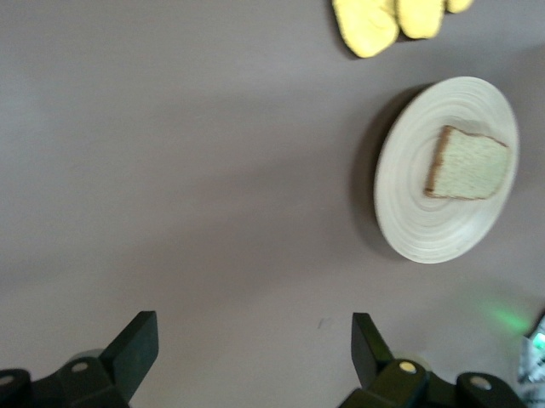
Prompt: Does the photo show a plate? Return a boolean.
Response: true

